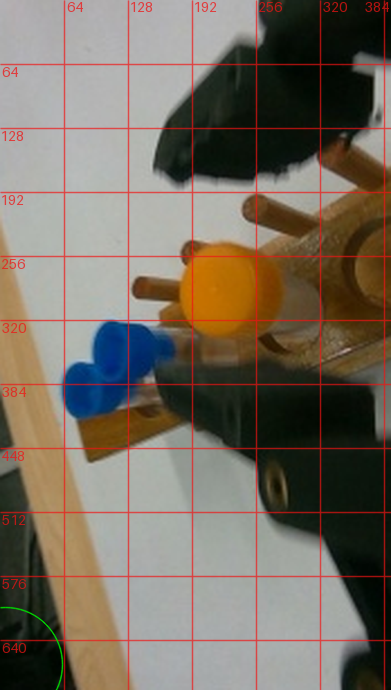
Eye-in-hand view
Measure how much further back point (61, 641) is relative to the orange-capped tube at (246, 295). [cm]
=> approximately 131 centimetres
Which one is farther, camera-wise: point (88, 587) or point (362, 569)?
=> point (88, 587)
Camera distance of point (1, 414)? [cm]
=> approximately 156 centimetres
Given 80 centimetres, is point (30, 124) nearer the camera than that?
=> yes
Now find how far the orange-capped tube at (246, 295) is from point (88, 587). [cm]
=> approximately 34 centimetres
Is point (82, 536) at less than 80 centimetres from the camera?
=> yes
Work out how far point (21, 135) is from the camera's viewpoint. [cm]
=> approximately 37 centimetres
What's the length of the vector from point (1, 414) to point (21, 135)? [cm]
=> approximately 135 centimetres
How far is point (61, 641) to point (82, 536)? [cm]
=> approximately 128 centimetres
